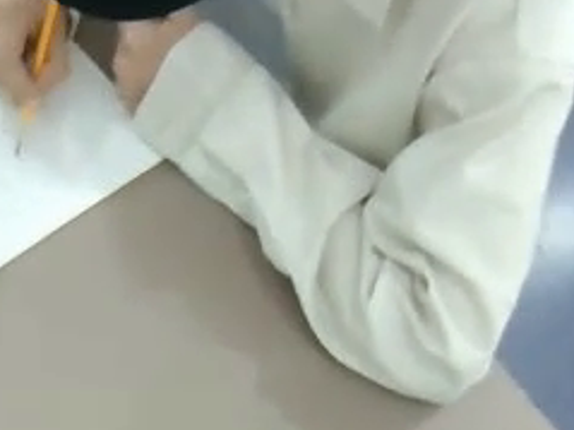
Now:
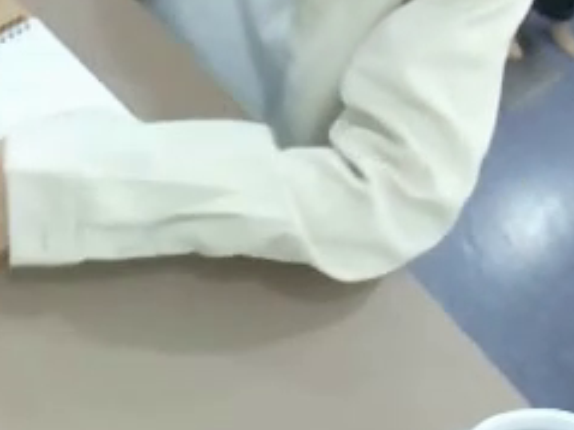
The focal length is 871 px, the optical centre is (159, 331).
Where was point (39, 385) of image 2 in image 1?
[60, 425]
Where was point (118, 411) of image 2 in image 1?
out of view
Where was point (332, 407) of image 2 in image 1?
out of view
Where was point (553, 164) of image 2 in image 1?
out of view
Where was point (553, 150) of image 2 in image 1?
out of view
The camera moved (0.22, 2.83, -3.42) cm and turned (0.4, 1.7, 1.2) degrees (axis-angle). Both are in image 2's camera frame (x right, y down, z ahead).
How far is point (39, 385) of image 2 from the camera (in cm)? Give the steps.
Match in image 1: (60, 425)
Lens distortion: small
Corrected for the turn = (60, 425) rotated by (-0.4, -1.7, -1.2) degrees = (36, 434)
Parallax in y = 434 - 385 = 49 px
Pixels from centre = 434 - 331 = 103 px
Depth = (focal length * move down - pixels from centre * move ahead) / parallax = (871 * 2.83 - 103 * (-3.42)) / 49 = (2464.93 - (-352.26)) / 49 = 2817.19 / 49 = 57.5 cm
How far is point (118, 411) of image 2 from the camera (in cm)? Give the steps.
Match in image 1: out of view, so can't triangulate
Estimated depth: about 57.8 cm
